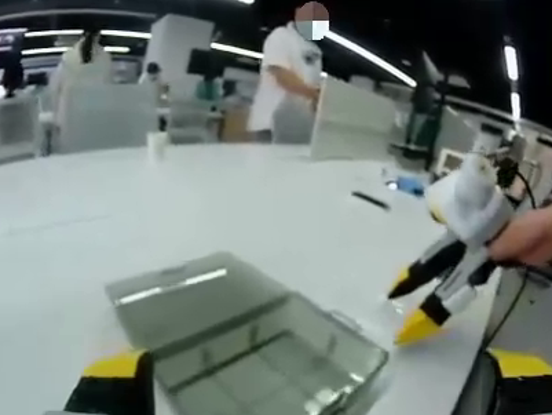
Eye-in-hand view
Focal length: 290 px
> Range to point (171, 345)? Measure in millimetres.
204 millimetres
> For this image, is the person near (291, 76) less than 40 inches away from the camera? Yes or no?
no
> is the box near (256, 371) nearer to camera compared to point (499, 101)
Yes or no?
yes
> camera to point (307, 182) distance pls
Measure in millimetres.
861 millimetres
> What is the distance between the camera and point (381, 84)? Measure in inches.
201 inches
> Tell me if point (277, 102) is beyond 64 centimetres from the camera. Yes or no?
yes
